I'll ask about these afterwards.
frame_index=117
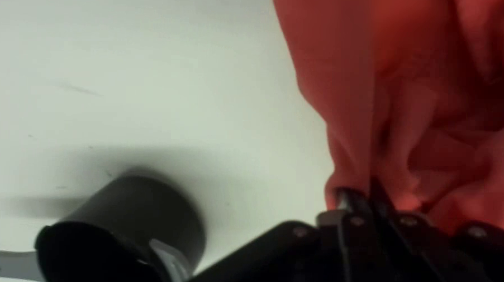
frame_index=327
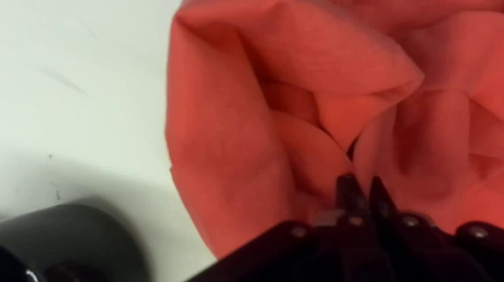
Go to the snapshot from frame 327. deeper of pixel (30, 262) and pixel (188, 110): Pixel (30, 262)
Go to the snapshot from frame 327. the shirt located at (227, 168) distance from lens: 0.16 metres
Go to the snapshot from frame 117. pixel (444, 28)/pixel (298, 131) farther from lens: Pixel (298, 131)
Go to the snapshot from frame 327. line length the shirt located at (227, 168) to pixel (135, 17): 0.15 metres
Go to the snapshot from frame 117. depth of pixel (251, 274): 0.10 metres
